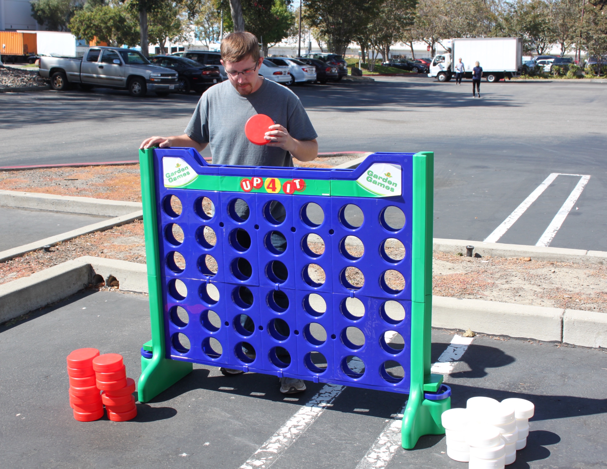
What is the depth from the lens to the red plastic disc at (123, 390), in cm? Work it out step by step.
Edge pixels: (107, 395), (134, 380)
True span across the line of sight ~ 16.5 cm
Span in the image = sqrt((134 - 107)**2 + (395 - 380)**2) = 31 px
Focal length ~ 610 px
Depth = focal length * true span / span in the image = 610 * 16.5 / 31 = 324.7 cm
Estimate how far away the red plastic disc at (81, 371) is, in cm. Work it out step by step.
Edge pixels: (67, 373), (93, 369)
True span across the line of sight ~ 13.9 cm
Span in the image = sqrt((93 - 67)**2 + (373 - 369)**2) = 26 px
Depth = focal length * true span / span in the image = 610 * 13.9 / 26 = 326.1 cm
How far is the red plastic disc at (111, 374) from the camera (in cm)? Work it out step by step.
Edge pixels: (96, 378), (125, 371)
True span across the line of sight ~ 16.0 cm
Span in the image = sqrt((125 - 96)**2 + (378 - 371)**2) = 30 px
Depth = focal length * true span / span in the image = 610 * 16.0 / 30 = 325.3 cm
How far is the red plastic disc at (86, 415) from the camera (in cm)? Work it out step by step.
Edge pixels: (73, 415), (103, 414)
True span across the line of sight ~ 16.2 cm
Span in the image = sqrt((103 - 73)**2 + (415 - 414)**2) = 30 px
Depth = focal length * true span / span in the image = 610 * 16.2 / 30 = 329.4 cm
